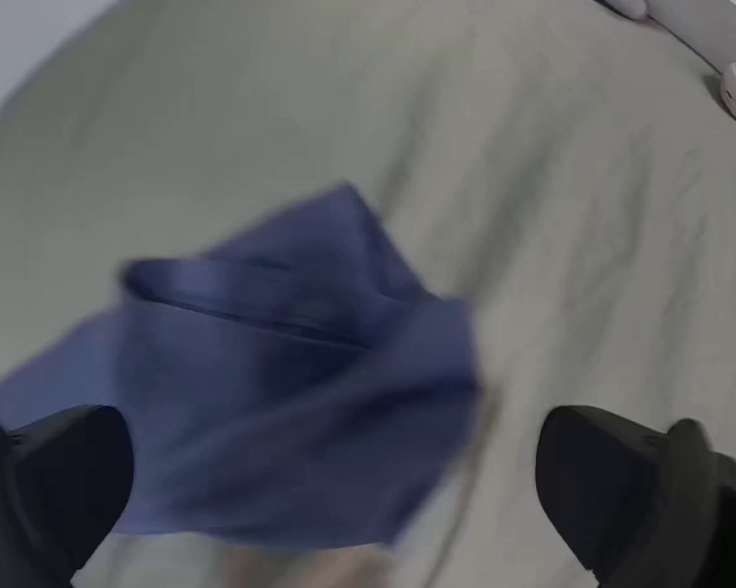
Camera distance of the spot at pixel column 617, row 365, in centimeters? Roughly 14.1 centimeters from the viewpoint.
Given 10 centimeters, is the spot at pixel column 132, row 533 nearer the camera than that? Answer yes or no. no
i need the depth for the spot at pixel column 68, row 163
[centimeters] About 28.8 centimeters.
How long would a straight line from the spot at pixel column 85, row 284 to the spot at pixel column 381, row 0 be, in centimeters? approx 35.7 centimeters
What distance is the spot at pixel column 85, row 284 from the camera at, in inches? The spot at pixel column 85, row 284 sits about 8.7 inches away.
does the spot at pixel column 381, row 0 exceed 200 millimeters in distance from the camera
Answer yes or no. yes
